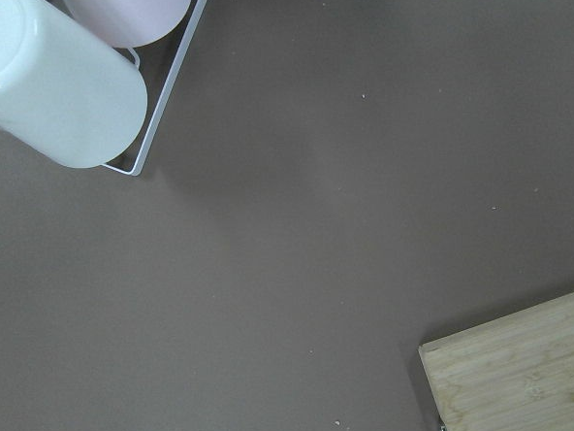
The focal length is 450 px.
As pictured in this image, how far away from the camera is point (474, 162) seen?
1.157 feet

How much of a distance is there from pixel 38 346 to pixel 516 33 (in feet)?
1.482

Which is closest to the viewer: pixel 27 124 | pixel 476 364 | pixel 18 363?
pixel 27 124

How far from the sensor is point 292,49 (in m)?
0.356

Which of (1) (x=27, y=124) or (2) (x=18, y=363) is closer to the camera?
(1) (x=27, y=124)

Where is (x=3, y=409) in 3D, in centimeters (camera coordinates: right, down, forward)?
(-22.8, 15.5, 36.1)

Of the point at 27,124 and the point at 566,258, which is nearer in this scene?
the point at 27,124

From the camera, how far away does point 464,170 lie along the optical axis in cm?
35.3

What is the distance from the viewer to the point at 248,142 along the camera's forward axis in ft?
1.171

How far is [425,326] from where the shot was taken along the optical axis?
353 mm

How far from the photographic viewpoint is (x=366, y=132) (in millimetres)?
355

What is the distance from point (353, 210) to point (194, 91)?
0.156m

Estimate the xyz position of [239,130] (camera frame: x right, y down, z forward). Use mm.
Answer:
(-37, -67, 357)

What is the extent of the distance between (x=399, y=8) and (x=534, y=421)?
1.091 ft

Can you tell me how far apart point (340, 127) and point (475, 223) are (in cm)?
13.0

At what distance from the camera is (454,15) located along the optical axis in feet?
1.159

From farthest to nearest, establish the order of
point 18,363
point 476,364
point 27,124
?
point 18,363
point 476,364
point 27,124

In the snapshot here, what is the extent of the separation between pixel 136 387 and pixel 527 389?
30.2cm

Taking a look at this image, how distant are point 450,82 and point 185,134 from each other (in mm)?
212

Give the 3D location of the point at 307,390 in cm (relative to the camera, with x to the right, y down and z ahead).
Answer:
(1.7, 13.9, 35.5)

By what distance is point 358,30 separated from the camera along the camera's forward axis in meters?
0.355

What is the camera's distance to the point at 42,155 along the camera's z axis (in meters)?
0.361
